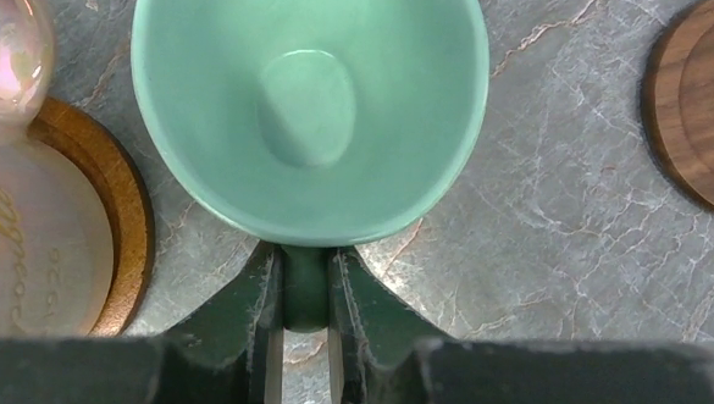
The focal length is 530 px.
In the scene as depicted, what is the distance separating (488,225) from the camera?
20.0cm

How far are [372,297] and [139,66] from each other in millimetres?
71

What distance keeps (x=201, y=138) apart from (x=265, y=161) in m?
0.03

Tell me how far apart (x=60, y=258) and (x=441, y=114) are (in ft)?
0.34

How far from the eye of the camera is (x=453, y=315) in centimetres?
19.8

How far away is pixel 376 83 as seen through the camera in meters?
0.15

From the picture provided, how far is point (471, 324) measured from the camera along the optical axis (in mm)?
199

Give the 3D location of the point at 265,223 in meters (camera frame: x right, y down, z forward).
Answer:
(-0.021, 0.005, 0.117)

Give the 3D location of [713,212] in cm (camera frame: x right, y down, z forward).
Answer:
(13.3, 0.4, 20.8)

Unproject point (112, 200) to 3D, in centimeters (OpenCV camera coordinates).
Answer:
(-8.4, 0.0, 17.5)

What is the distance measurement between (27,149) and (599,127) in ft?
0.65

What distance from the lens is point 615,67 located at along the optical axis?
0.675 ft

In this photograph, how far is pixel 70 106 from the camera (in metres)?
0.17

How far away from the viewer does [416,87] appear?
0.457 feet

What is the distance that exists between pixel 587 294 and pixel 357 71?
12.2 cm

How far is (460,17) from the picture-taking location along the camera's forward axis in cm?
12.7

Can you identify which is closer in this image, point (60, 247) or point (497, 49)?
point (60, 247)

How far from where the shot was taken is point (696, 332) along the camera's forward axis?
0.680 feet

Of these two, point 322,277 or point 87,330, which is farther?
point 87,330

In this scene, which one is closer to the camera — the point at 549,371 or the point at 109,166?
the point at 549,371

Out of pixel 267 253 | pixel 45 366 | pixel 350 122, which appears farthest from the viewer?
pixel 350 122

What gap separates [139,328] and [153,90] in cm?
10.7

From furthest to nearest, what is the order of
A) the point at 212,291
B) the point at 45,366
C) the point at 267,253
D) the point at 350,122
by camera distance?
1. the point at 212,291
2. the point at 350,122
3. the point at 267,253
4. the point at 45,366
